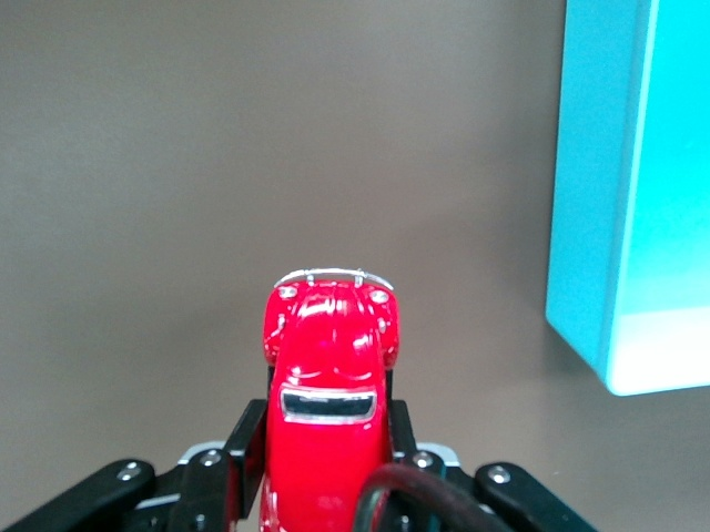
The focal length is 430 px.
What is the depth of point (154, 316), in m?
0.36
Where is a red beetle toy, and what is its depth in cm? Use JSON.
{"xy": [331, 320], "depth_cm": 13.7}
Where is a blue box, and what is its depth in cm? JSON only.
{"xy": [605, 213], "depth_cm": 28.7}
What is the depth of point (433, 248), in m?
0.36
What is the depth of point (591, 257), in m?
0.31
